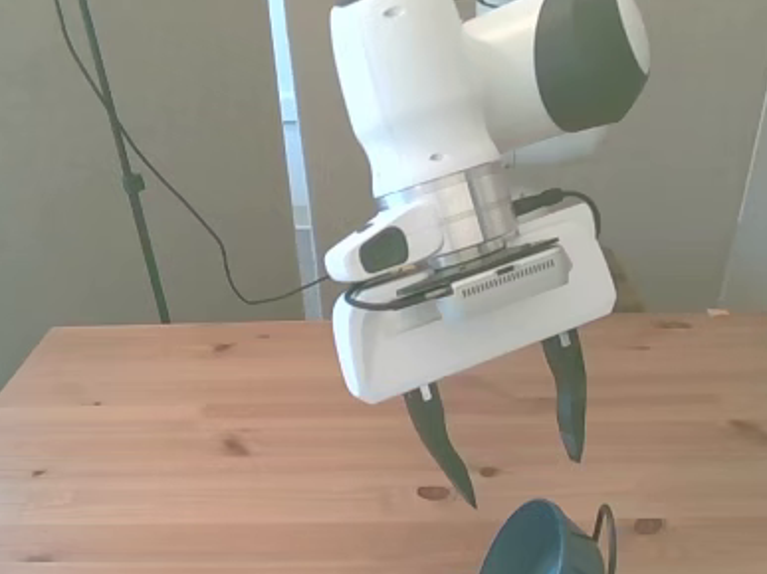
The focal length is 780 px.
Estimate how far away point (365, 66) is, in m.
0.47
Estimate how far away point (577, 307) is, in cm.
54.0
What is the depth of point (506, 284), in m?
0.53
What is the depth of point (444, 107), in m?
0.47
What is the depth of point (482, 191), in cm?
48.5
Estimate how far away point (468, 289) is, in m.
0.52
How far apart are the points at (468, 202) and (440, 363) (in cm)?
10.6
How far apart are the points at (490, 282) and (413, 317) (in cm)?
5.9
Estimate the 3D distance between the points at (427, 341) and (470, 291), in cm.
4.5
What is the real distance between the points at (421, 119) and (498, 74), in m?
0.08
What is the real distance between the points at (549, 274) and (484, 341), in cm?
6.5
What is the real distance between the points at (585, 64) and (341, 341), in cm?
23.1
